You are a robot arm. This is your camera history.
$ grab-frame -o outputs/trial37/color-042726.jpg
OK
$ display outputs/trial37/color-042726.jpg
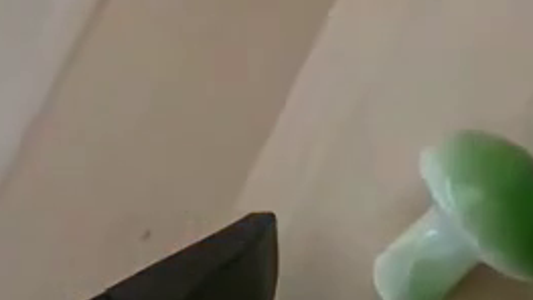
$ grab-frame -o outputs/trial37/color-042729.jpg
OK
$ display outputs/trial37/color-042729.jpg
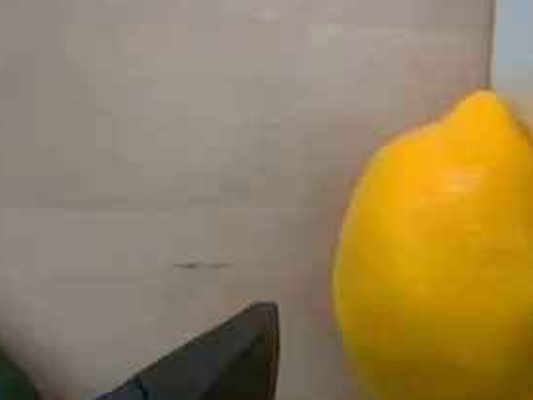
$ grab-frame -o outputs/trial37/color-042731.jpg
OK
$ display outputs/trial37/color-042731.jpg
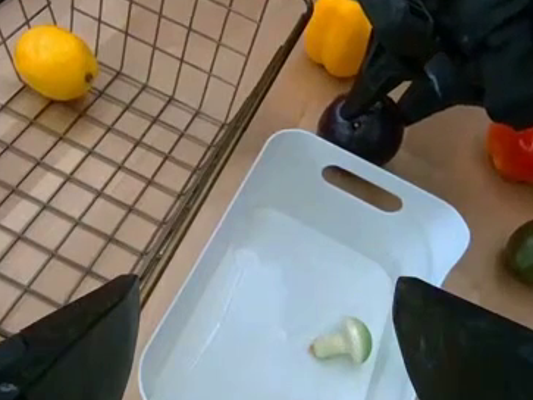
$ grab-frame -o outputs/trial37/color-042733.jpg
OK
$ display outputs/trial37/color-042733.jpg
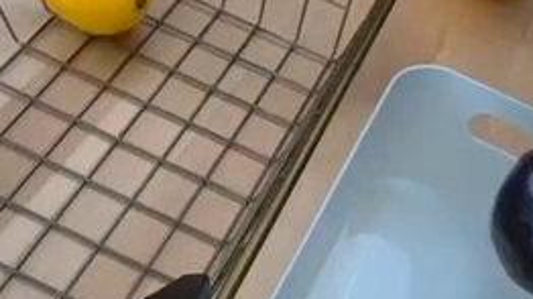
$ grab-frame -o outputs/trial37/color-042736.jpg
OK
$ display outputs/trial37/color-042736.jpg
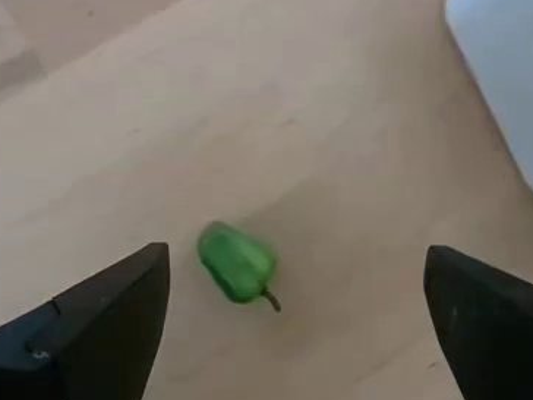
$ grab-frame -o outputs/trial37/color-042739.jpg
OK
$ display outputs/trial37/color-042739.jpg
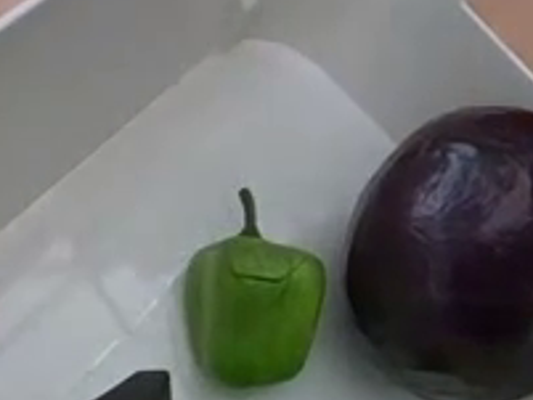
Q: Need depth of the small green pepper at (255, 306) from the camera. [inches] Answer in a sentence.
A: From the look of it, the small green pepper at (255, 306) is 7.2 in from the camera.
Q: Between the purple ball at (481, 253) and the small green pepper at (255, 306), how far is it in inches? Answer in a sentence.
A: Measured in 3D, the distance from the small green pepper at (255, 306) to the purple ball at (481, 253) is 1.9 in.
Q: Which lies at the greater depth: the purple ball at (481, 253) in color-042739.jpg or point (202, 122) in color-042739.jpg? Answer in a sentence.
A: Looking at the purple ball at (481, 253) in color-042739.jpg and point (202, 122) in color-042739.jpg, the one further back is point (202, 122) in color-042739.jpg.
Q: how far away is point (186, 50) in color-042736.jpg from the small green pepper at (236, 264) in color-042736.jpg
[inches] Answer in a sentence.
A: The small green pepper at (236, 264) in color-042736.jpg and point (186, 50) in color-042736.jpg sit about 3.7 in from each other.
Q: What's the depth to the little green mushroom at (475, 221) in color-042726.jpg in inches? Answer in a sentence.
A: The distance between the lens and the little green mushroom at (475, 221) in color-042726.jpg is 4.2 in.
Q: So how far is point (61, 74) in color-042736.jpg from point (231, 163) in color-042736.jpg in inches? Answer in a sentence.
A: From point (61, 74) in color-042736.jpg to point (231, 163) in color-042736.jpg it is 3.2 in.
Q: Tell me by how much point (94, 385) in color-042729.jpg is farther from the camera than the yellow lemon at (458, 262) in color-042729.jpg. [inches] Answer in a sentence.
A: Along the optical axis, point (94, 385) in color-042729.jpg is offset behind the yellow lemon at (458, 262) in color-042729.jpg by 2.2 in.
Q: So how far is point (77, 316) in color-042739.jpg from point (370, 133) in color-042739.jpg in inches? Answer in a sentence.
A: The segment joining point (77, 316) in color-042739.jpg and point (370, 133) in color-042739.jpg has a length of 3.8 in.
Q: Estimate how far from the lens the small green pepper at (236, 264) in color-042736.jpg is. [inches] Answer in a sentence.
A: The camera sees the small green pepper at (236, 264) in color-042736.jpg at a depth of 7.8 in.
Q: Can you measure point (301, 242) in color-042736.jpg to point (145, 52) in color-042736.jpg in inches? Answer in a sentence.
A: Point (145, 52) in color-042736.jpg lies at a distance from point (301, 242) in color-042736.jpg of about 4.3 in.
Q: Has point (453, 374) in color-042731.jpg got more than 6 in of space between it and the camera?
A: no
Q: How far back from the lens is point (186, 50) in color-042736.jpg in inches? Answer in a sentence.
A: From the look of it, point (186, 50) in color-042736.jpg is 7.9 in from the camera.
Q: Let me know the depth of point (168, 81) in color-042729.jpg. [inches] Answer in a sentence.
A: The distance between the lens and point (168, 81) in color-042729.jpg is 6.2 in.
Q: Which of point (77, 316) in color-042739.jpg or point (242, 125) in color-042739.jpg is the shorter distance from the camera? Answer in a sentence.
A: Looking at point (77, 316) in color-042739.jpg and point (242, 125) in color-042739.jpg, the camera sits closer to point (77, 316) in color-042739.jpg.
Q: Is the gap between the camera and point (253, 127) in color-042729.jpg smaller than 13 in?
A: yes
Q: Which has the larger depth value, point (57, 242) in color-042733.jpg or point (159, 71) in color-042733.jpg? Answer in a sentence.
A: Of point (57, 242) in color-042733.jpg and point (159, 71) in color-042733.jpg, the one sitting further away is point (159, 71) in color-042733.jpg.
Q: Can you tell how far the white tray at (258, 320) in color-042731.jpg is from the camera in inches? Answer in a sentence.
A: Relative to the camera, the white tray at (258, 320) in color-042731.jpg sits at a depth of 12.4 in.
